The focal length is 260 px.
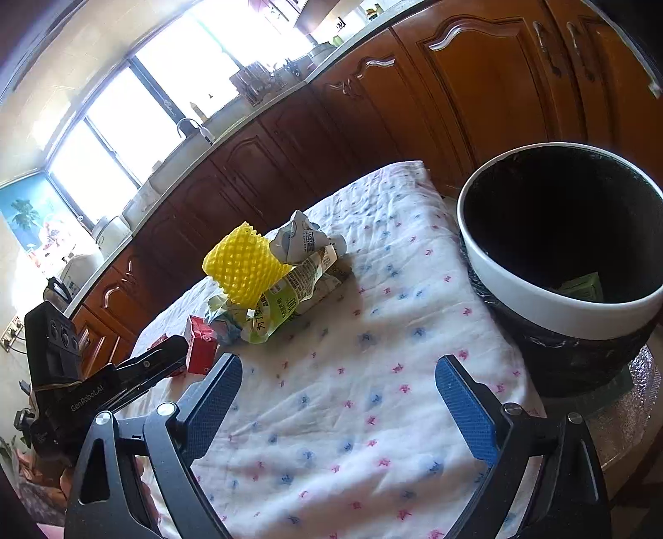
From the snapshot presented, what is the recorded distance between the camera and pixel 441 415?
0.388 feet

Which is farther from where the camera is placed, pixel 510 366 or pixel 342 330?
pixel 342 330

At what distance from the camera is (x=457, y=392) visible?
87 millimetres

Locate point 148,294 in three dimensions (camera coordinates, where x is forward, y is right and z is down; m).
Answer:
(1.115, -1.022, 0.056)

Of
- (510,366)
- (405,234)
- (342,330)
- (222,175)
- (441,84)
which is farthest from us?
(222,175)

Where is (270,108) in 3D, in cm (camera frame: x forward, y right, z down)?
(114.9, -37.0, -98.3)

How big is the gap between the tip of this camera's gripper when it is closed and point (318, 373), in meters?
0.07

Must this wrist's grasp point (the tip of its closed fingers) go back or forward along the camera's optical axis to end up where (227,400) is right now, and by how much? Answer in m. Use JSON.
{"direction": "back", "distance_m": 0.035}

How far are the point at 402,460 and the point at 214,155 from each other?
153.1cm

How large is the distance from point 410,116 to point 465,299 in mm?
840

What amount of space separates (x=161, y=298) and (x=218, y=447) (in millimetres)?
1351

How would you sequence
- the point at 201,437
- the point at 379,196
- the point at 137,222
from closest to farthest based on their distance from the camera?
1. the point at 201,437
2. the point at 379,196
3. the point at 137,222

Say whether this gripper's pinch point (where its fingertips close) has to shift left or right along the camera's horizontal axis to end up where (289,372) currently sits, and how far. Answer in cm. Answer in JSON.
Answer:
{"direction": "left", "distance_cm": 4.2}

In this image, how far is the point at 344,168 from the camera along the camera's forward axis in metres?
1.47

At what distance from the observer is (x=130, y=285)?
100.8 cm

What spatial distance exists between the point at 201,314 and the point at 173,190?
3.973ft

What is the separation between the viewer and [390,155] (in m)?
1.09

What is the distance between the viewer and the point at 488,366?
0.12m

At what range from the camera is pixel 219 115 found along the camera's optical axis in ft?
4.59

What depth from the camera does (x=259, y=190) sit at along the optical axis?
1.37 m

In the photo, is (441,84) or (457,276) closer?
(457,276)

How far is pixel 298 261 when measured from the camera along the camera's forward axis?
0.836 ft

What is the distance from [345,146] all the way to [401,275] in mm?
1446

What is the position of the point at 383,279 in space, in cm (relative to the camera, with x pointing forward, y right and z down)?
(22.0, 4.1, -0.4)

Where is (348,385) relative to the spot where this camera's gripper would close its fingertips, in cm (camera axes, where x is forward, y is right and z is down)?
(4.2, 0.7, 3.6)

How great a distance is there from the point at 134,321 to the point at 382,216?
121.2 centimetres

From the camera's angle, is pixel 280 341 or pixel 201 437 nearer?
pixel 201 437
